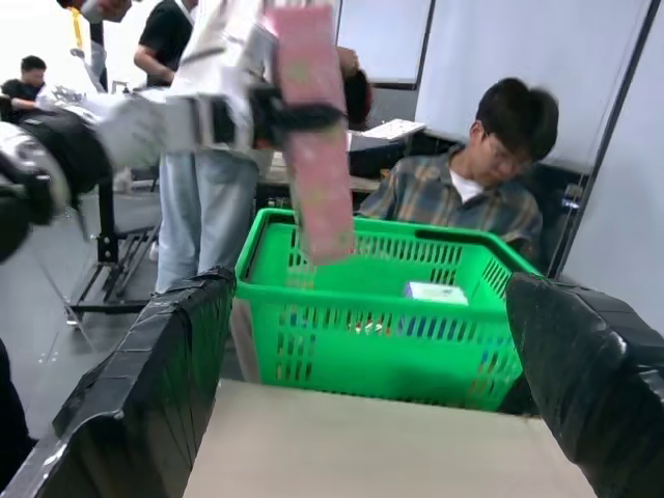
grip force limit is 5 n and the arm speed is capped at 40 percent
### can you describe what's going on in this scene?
a robot arm is holding a long pink item over a green plastic basket in an indoor workspace. a man in a plaid shirt sits behind the basket looking down, and other people are in the background. two black-wrapped gripper fingers frame the view at the left and right.

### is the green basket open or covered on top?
open on top

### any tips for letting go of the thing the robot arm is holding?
lower it well into the basket before opening the gripper so it doesn't drop hard or tip over.

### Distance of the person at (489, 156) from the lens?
943 mm

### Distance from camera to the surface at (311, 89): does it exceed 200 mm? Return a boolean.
True

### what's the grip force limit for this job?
5 n

